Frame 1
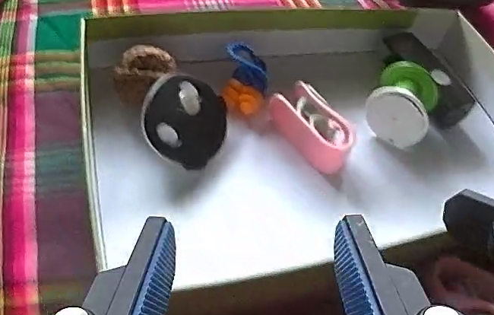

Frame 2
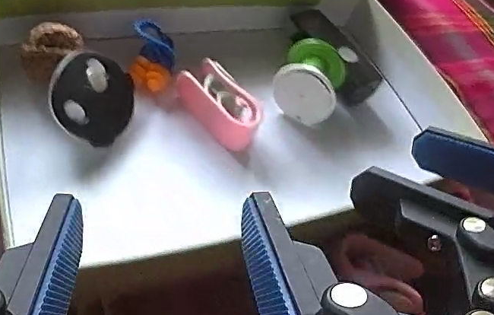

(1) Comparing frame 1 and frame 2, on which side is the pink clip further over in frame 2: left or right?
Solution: Left
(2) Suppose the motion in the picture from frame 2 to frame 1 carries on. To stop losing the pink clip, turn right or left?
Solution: Right
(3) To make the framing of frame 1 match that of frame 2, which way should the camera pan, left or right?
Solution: Right
